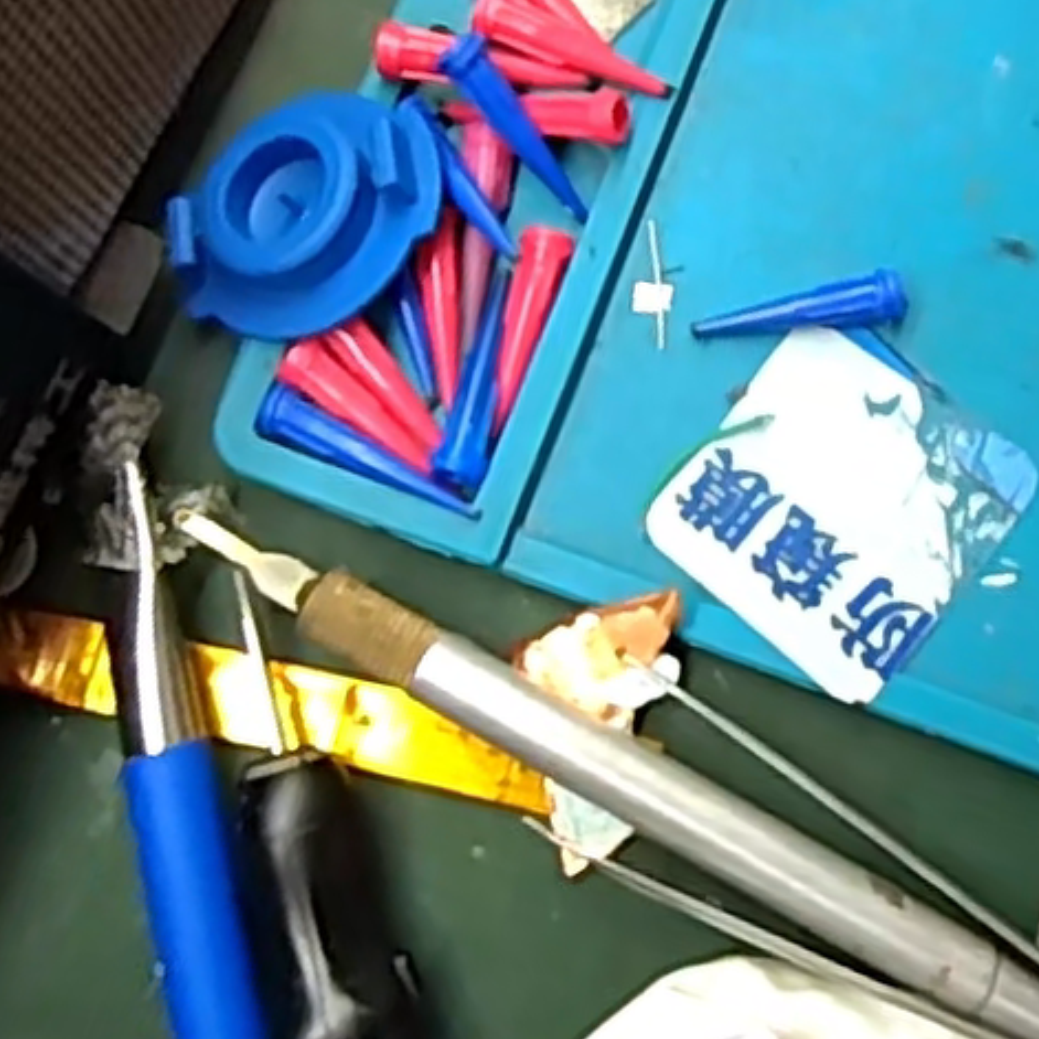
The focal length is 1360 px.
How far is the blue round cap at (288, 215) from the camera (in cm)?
17.2
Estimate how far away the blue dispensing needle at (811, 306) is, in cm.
17.7
